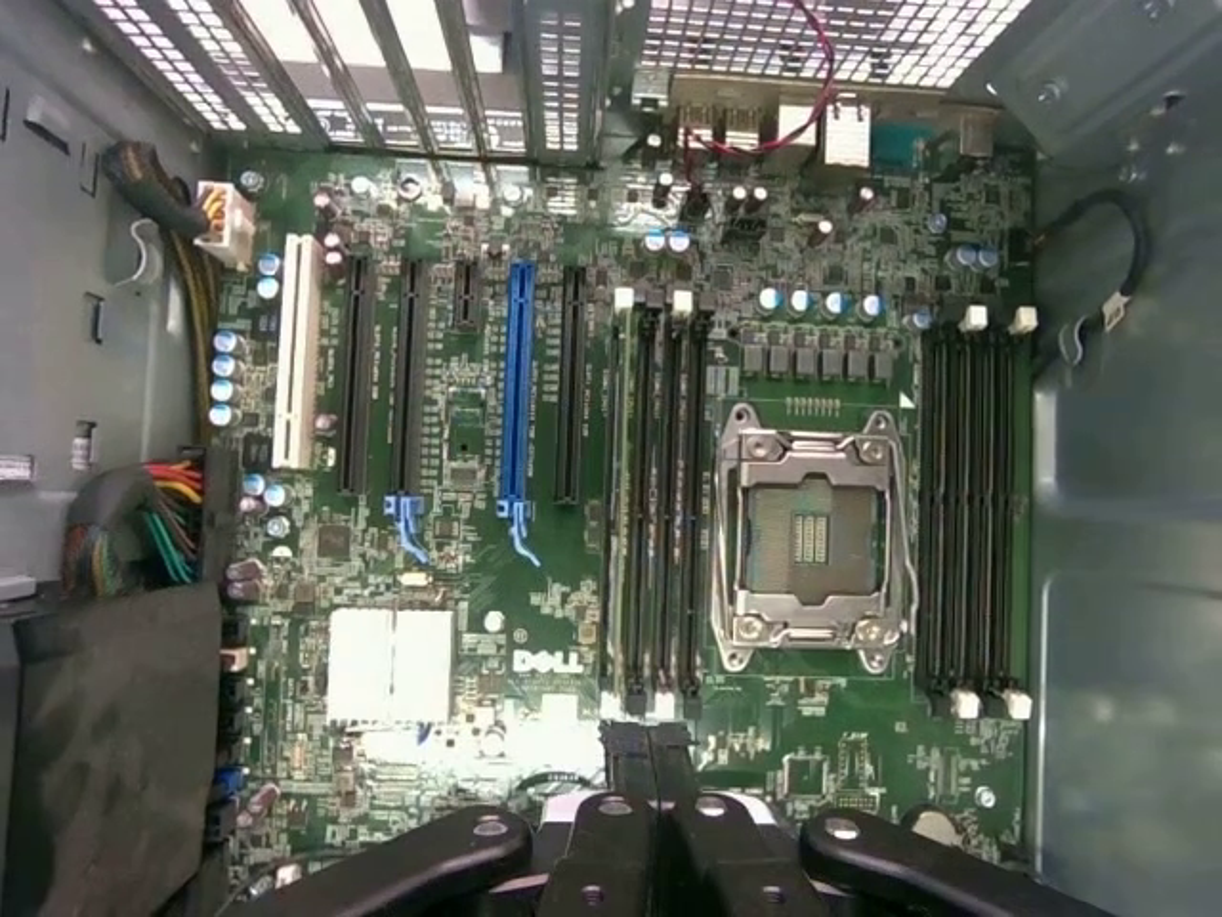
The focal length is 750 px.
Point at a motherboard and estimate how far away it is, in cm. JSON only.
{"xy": [625, 440], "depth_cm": 29.3}
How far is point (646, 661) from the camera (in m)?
0.290
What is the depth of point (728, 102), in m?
0.280
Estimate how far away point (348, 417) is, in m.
0.282
